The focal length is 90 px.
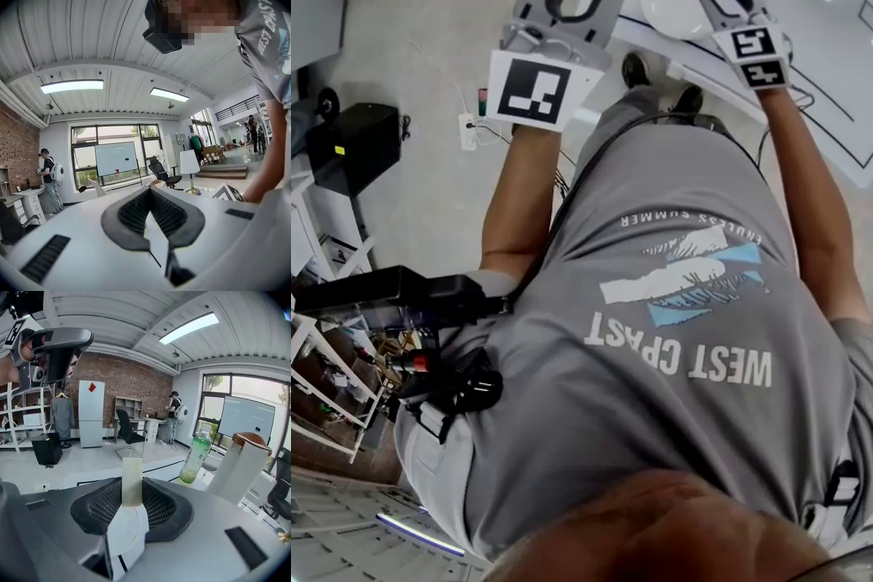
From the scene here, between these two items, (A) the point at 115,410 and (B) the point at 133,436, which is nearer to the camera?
(B) the point at 133,436

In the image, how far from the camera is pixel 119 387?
2.258 m

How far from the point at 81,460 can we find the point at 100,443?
2.169 feet

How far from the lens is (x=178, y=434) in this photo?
3270 mm

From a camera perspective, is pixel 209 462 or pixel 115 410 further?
pixel 115 410

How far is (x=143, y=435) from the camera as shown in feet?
9.324

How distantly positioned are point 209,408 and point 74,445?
4252 mm

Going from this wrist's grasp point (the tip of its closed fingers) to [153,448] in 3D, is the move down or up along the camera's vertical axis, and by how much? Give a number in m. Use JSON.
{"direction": "down", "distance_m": 0.292}

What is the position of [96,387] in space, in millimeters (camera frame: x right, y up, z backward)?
(-987, 1036, -1450)

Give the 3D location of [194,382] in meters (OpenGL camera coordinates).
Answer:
(1.729, 1.821, -2.520)

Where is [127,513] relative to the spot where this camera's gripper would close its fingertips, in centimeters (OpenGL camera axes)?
(-2.0, -16.6, -8.7)

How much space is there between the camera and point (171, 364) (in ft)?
8.905

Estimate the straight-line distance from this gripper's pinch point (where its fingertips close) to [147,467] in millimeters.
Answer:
302

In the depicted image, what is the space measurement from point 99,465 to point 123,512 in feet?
4.861

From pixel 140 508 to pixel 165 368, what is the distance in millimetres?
3450

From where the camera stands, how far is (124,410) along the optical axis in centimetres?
138.2

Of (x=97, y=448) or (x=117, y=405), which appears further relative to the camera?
(x=117, y=405)

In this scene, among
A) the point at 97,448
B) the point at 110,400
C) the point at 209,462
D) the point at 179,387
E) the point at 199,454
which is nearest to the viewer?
the point at 199,454

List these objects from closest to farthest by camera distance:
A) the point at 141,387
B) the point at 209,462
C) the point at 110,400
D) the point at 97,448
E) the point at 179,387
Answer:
the point at 209,462 < the point at 97,448 < the point at 110,400 < the point at 141,387 < the point at 179,387

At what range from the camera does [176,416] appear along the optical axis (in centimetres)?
241.0

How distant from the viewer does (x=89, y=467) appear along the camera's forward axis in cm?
127.7

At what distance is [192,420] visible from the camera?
2.795 meters

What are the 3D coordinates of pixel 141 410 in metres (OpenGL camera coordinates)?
(-0.131, 0.870, -2.823)

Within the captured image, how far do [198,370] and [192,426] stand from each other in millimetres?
1927

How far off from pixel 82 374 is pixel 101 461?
2283 mm

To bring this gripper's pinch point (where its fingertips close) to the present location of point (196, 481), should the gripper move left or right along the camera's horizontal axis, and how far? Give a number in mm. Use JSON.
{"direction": "right", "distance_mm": 254}

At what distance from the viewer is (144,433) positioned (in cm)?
284.5
